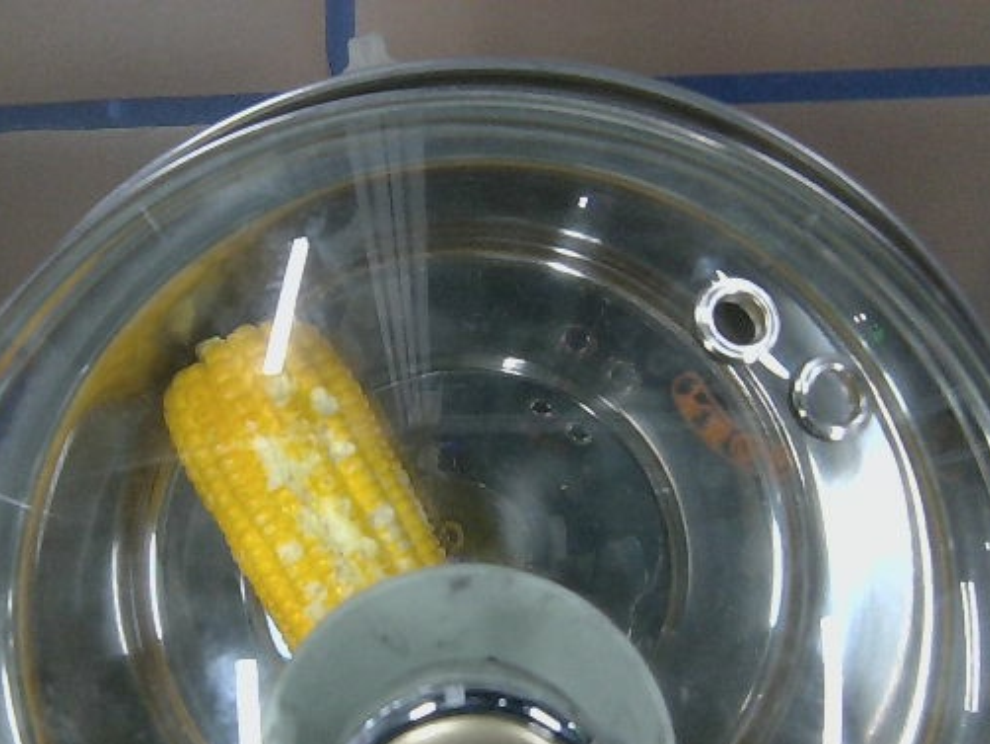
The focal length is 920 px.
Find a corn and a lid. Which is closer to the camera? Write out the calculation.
Corn: pixel (292, 464), depth ≈ 22.7 cm
Lid: pixel (616, 340), depth ≈ 25.9 cm
Depths: 22.7 < 25.9
Closer: corn
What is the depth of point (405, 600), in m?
0.157
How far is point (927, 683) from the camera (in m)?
0.208
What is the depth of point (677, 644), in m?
0.281
